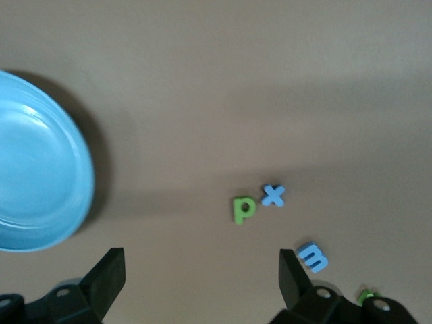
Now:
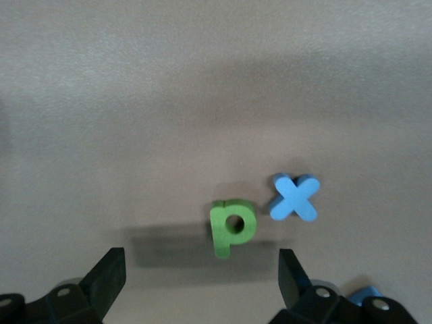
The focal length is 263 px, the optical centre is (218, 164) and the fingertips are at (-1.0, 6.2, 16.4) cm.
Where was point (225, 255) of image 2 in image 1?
[240, 222]
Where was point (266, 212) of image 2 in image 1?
[260, 202]
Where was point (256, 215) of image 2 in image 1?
[256, 203]
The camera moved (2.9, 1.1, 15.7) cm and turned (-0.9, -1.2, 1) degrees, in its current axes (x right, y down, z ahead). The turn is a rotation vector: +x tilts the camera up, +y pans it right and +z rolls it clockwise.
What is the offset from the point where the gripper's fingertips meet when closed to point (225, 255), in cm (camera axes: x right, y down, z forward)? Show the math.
Match in image 1: (240, 222)
Lens distortion: small
With the camera's turn undone = (240, 222) rotated by (0.9, 1.2, -1) degrees = (246, 217)
Shift in y = 217 - 255 = -38 px
Pixels from centre = 217 - 164 = 53 px
Depth = (focal length * move down - pixels from centre * move ahead) / shift = (263 * 1.1 - 53 * 15.7) / (-38) = (289.3 - 832.1) / (-38) = -542.8 / (-38) = 14.3 cm
Right of the camera = (x - centre x) * depth / focal length = (225 - 218) * 14.3 / 263 = 0.4 cm
Down from the camera = (y - centre y) * depth / focal length = (255 - 164) * 14.3 / 263 = 4.9 cm
Offset = (right, down, depth) - fingertips = (0.4, 4.9, 14.3) - (-1.0, 6.2, 16.4) = (1.4, -1.3, -2.1) cm
Would closing now pinch that exact spot? maybe
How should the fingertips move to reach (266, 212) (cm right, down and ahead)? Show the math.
Match in image 1: (260, 202)
Lens distortion: small
With the camera's turn undone = (260, 202) rotated by (0.9, 1.2, -1) degrees = (266, 197)
Shift in y = 197 - 212 = -15 px
Pixels from centre = 197 - 164 = 33 px
Depth = (focal length * move down - pixels from centre * move ahead) / shift = (263 * 1.1 - 33 * 15.7) / (-15) = (289.3 - 518.1) / (-15) = -228.8 / (-15) = 15.3 cm
Right of the camera = (x - centre x) * depth / focal length = (266 - 218) * 15.3 / 263 = 2.8 cm
Down from the camera = (y - centre y) * depth / focal length = (212 - 164) * 15.3 / 263 = 2.8 cm
Offset = (right, down, depth) - fingertips = (2.8, 2.8, 15.3) - (-1.0, 6.2, 16.4) = (3.8, -3.4, -1.1) cm
Would closing now pinch that exact spot? no
